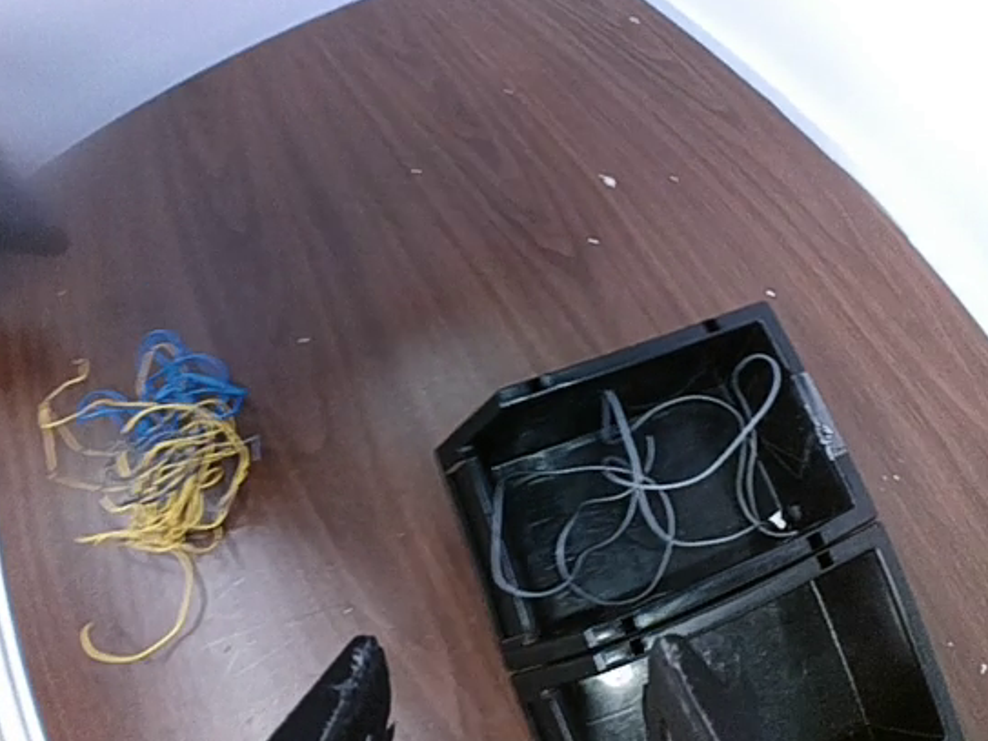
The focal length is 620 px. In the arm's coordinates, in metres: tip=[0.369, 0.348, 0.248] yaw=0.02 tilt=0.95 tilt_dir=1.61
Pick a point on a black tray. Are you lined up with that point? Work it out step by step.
Black tray: at (537, 425)
Where the gripper would land if it went straight down: (534, 670)
Error right in the picture ≈ 0.004 m
Error up in the picture ≈ 0.119 m
Picture right, in the arm's axes = (cos(yaw), sin(yaw)) = (cos(0.02), sin(0.02)) = (1.000, 0.020)
Picture up, in the arm's axes = (-sin(yaw), cos(yaw)) = (-0.020, 1.000)
Move = error right × picture right + error up × picture up = 0.004 × (1.000, 0.020) + 0.119 × (-0.020, 1.000) = (0.002, 0.119) m
New position = tip + move = (0.369, 0.348) + (0.002, 0.119) = (0.371, 0.467) m
Length of the move = √(0.002² + 0.119²) = 0.119 m
Lined up (within 0.02 m)? 0.119 ≥ 0.02, so no
